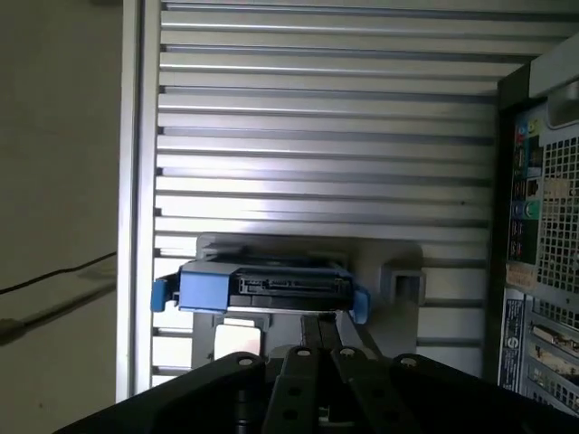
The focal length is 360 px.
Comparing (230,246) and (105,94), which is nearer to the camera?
(230,246)

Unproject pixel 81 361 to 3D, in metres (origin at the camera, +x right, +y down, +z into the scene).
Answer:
(-0.703, 0.472, 1.203)

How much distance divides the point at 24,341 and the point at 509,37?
151.2cm

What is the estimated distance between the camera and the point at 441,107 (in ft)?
1.115

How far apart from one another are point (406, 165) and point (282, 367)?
0.271 metres

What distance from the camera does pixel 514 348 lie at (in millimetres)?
307

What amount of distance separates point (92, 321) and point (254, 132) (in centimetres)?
114.0

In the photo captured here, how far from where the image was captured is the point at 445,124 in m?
0.340

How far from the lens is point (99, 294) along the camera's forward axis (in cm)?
119.3

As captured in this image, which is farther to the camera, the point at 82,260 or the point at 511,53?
the point at 82,260

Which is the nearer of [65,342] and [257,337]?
[257,337]

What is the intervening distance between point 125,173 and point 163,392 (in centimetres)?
29.8

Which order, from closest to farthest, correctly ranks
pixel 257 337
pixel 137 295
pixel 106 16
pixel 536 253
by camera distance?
pixel 536 253 < pixel 257 337 < pixel 137 295 < pixel 106 16

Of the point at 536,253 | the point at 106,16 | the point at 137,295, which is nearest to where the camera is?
the point at 536,253

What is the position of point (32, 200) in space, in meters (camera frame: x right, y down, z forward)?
(-0.858, -0.073, 1.183)

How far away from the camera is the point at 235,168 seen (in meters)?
0.345

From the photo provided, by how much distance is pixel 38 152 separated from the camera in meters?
1.180

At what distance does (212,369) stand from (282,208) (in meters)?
0.245

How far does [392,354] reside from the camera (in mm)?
343

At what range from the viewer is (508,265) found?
31.4cm

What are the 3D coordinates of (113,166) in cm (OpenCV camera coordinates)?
(-57.9, -18.3, 117.5)

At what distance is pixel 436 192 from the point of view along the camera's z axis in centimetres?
34.2

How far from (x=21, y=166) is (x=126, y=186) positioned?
1121mm
